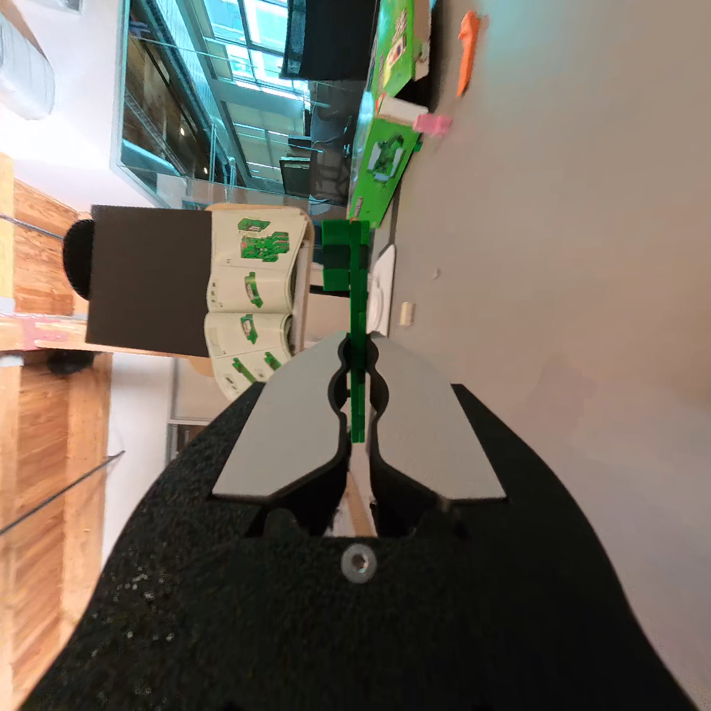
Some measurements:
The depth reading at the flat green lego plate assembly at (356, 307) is 5 inches.
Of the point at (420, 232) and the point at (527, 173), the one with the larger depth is the point at (420, 232).
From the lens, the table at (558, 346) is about 7 inches away.
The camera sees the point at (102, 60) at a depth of 88 inches.
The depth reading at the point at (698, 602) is 4 inches.
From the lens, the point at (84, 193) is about 111 inches away.
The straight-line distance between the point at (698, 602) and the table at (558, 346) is 4 inches.
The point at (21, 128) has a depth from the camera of 86 inches.
